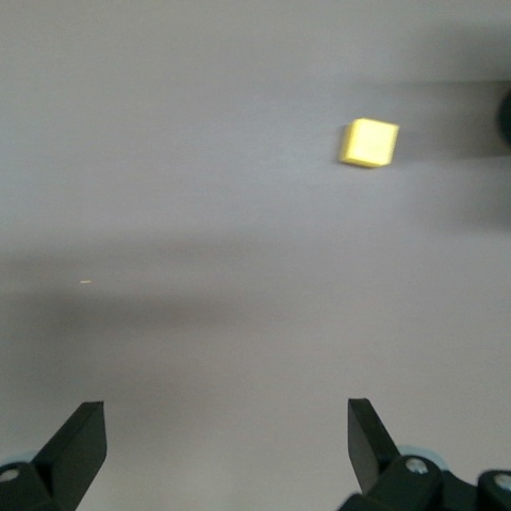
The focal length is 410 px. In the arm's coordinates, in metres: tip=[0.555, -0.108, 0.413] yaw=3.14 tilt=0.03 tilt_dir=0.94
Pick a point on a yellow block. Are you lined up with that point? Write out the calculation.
Yellow block: pixel (368, 138)
Where the gripper would land: (248, 257)
Gap right in the image ≈ 0.153 m
Gap up in the image ≈ 0.153 m
Image right, in the arm's axes = (cos(yaw), sin(yaw)) = (cos(3.14), sin(3.14)) = (-1.000, 0.002)
Image up, in the arm's axes = (-sin(yaw), cos(yaw)) = (-0.002, -1.000)
Move = gap right × image right + gap up × image up = 0.153 × (-1.000, 0.002) + 0.153 × (-0.002, -1.000) = (-0.153, -0.153) m
Goal = tip + move = (0.555, -0.108) + (-0.153, -0.153) = (0.402, -0.261) m
Length of the move = √((-0.153)² + (-0.153)²) = 0.216 m
Lined up (within 0.02 m)? 0.216 ≥ 0.02, so no
